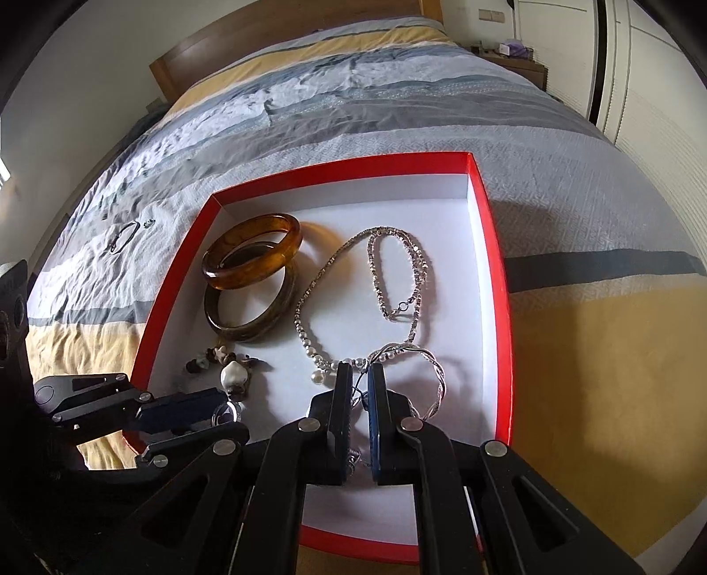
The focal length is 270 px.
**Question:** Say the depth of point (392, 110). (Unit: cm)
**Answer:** 27.2

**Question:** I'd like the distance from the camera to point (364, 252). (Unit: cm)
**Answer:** 16.8

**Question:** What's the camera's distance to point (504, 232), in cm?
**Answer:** 15.2

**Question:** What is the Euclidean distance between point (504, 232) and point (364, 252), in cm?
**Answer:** 9.1

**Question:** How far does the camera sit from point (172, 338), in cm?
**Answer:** 15.8

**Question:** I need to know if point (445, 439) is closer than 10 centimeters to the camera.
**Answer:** yes

